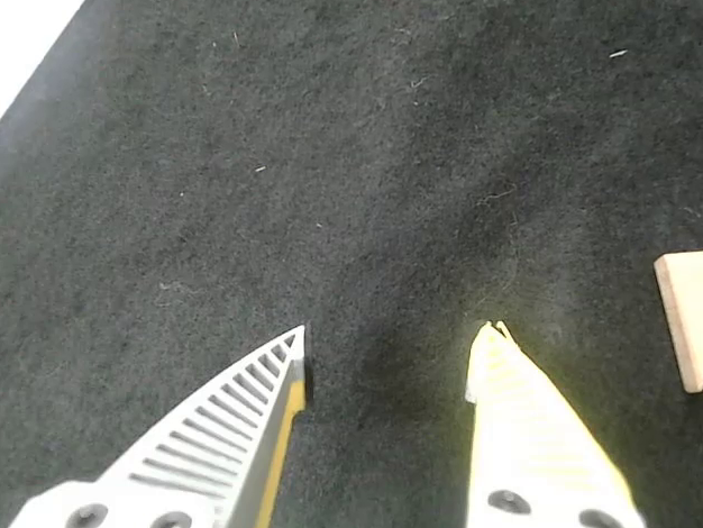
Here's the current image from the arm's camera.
<question>Distance from camera: which is greater, pixel (676, 351) or pixel (37, 302)?</question>
<answer>Pixel (37, 302).</answer>
<question>Please verify whether the lens is less than 7 centimeters from pixel (71, 146). Write 1 for yes and 0 for no.</question>
<answer>0</answer>
<question>Depth estimate for pixel (499, 84), please. (in cm)</question>
<answer>About 15.5 centimeters.</answer>
